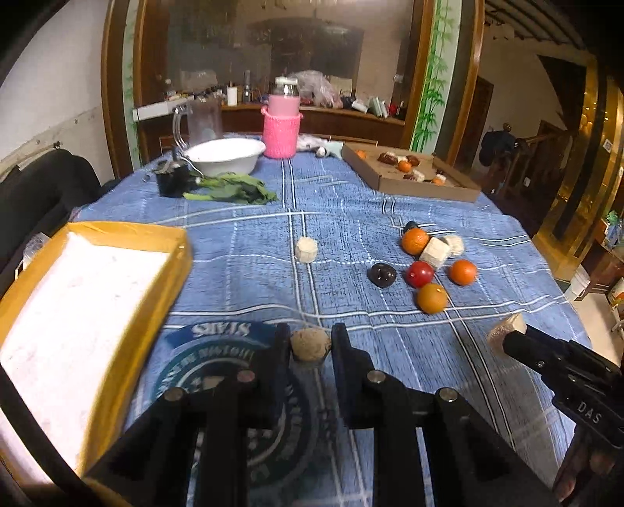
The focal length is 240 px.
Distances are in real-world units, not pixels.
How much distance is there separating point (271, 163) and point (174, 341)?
40.3cm

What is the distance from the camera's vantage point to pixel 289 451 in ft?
0.401

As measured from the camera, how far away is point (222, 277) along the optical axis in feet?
0.741

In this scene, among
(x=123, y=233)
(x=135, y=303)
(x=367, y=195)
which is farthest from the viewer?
(x=367, y=195)

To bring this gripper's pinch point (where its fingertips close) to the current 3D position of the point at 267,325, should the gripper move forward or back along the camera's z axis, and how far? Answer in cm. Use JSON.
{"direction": "forward", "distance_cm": 6.2}

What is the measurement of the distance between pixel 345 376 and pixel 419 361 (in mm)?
133

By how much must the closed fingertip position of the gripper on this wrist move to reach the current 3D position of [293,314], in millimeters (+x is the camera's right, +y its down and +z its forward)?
(-13, 5, 73)

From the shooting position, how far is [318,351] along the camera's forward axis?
0.108 metres

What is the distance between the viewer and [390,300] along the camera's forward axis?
227mm

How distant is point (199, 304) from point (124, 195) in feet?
1.032

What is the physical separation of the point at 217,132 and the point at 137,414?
1.674 ft

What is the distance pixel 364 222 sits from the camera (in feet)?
0.985

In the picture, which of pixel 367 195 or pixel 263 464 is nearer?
pixel 263 464

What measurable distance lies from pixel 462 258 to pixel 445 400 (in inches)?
11.77

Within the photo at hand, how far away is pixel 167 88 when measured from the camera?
791 millimetres

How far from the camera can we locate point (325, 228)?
28.3 cm

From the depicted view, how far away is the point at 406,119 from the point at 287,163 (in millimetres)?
674

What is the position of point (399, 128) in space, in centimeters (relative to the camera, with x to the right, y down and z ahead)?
(36.7, -57.1, 81.2)

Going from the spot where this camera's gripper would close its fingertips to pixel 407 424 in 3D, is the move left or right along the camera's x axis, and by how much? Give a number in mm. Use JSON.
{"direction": "right", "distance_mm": 28}

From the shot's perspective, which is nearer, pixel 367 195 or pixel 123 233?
pixel 123 233

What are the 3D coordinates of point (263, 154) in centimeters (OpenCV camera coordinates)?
(-10.7, -26.1, 49.9)

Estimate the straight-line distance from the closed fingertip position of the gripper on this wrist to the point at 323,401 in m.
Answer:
0.063

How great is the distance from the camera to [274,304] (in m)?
0.209

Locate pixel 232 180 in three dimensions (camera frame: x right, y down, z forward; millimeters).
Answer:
(-113, -129, 323)

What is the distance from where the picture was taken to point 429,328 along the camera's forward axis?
206mm

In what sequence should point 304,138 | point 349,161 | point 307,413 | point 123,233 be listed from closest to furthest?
point 307,413
point 123,233
point 349,161
point 304,138

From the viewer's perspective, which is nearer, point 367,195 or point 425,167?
point 367,195
